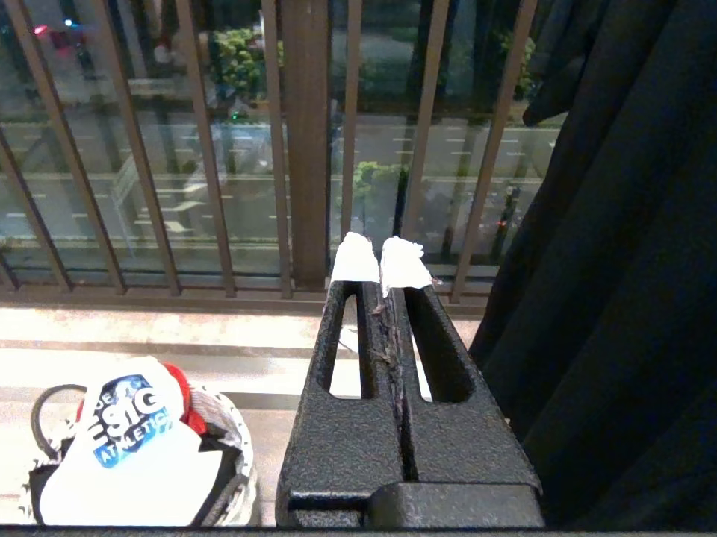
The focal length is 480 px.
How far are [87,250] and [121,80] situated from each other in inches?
17.96

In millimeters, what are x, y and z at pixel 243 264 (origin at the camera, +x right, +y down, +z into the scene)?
(-269, -10, 1107)

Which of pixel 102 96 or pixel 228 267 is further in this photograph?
pixel 228 267

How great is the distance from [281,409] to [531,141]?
889 mm

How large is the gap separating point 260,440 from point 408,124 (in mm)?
853

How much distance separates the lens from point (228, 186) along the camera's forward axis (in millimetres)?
972

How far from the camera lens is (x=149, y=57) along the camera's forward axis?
783 mm

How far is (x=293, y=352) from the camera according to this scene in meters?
1.106

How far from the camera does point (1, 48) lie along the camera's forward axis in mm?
760

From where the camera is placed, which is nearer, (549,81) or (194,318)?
(549,81)

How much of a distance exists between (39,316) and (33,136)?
46.2 cm

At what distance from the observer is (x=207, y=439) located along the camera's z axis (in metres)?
0.862

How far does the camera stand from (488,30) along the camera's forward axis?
76.1 centimetres

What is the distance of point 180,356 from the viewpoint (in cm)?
113.0

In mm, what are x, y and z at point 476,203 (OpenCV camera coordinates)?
(231, -130, 974)

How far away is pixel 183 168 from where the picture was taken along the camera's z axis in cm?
93.6
